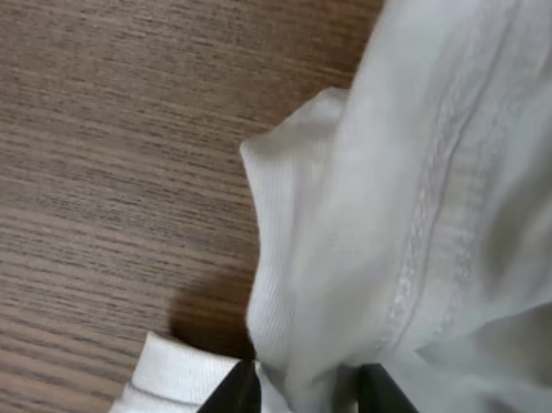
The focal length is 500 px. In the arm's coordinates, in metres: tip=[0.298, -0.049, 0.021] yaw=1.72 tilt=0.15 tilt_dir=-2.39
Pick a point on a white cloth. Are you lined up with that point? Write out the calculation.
White cloth: at (529, 201)
Going straight down, the gripper lands at: (307, 386)
Offset right in the picture ~ 0.043 m
Offset up in the picture ~ 0.032 m
Picture right, in the arm's axes = (cos(yaw), sin(yaw)) = (cos(1.72), sin(1.72)) = (-0.149, 0.989)
Picture up, in the arm's axes = (-sin(yaw), cos(yaw)) = (-0.989, -0.149)
Move = offset right * picture right + offset up * picture up = 0.043 * (-0.149, 0.989) + 0.032 * (-0.989, -0.149) = (-0.038, 0.038) m
Target = tip + move = (0.298, -0.049) + (-0.038, 0.038) = (0.260, -0.011) m
Distance to move = sqrt((-0.038)**2 + 0.038**2) = 0.054 m
Lined up (within 0.02 m)? 0.054 >= 0.02, so no
